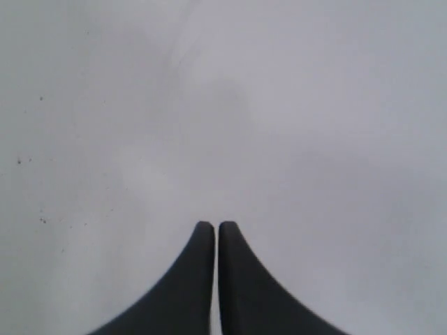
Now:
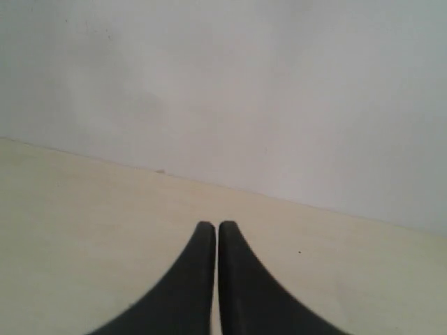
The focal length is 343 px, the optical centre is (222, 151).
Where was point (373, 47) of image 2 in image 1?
out of view
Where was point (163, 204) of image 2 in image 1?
out of view
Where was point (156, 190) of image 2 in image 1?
out of view
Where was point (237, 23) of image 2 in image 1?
hidden
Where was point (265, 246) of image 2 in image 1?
out of view
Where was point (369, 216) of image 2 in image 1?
out of view
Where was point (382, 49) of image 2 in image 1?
out of view
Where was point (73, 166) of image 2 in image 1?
out of view
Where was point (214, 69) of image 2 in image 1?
out of view
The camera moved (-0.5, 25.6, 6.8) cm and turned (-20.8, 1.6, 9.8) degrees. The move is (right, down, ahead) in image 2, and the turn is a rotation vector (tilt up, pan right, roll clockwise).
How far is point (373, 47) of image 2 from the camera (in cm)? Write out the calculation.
In image 1: out of view, so can't triangulate
Depth ≈ 57.8 cm
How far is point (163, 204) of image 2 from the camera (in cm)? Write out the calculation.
In image 1: out of view, so can't triangulate
Depth ≈ 59.6 cm
